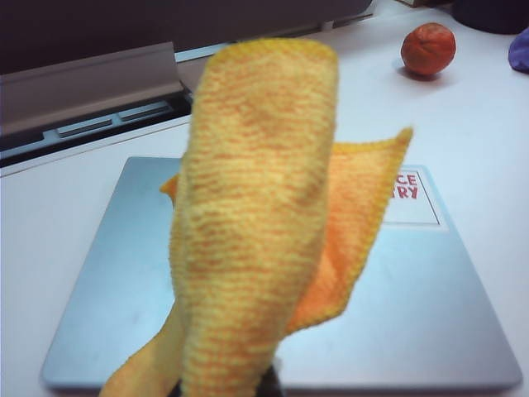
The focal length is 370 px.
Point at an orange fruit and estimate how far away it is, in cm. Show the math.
Location: (428, 47)
Edges: (419, 26), (437, 71)
Span in pixels = sqrt((437 - 419)^2 + (71 - 26)^2) = 48 px
Real span ≈ 7.1 cm
Distance from the camera = focal length * real span / span in pixels = 370 * 7.1 / 48 = 54.7 cm
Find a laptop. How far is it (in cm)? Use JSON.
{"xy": [417, 328], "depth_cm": 27.6}
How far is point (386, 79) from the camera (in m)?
0.590
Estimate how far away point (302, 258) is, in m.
0.079
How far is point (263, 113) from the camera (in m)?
0.079
